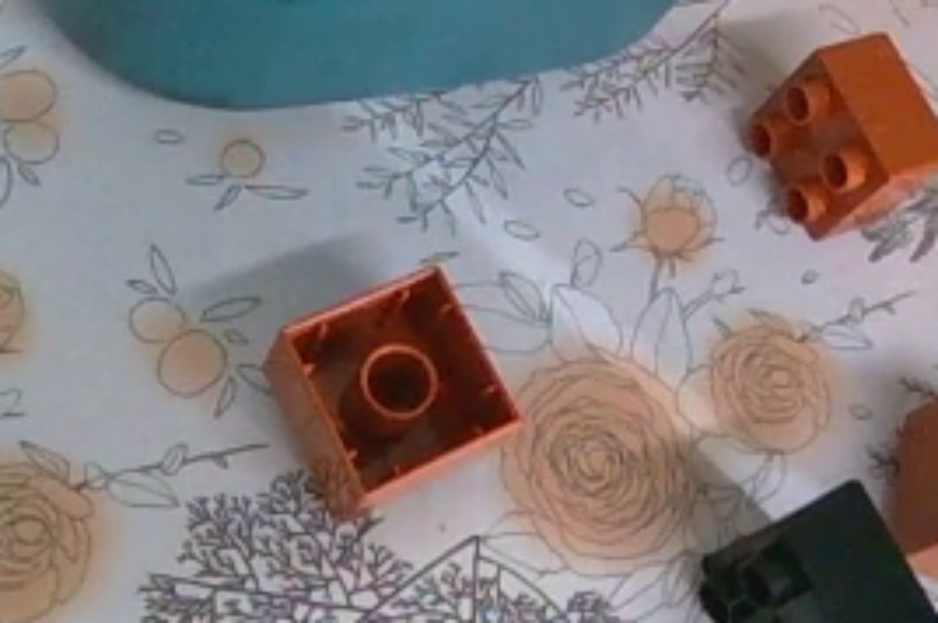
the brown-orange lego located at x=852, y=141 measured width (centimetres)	3
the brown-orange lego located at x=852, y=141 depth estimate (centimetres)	27
